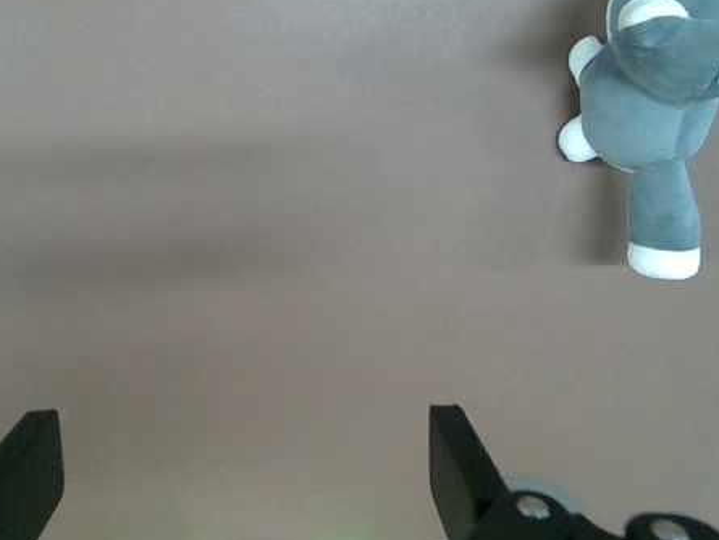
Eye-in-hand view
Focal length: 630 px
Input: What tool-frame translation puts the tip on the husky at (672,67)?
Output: Right: 0.280 m, then up: 0.113 m, then forward: 0.279 m.
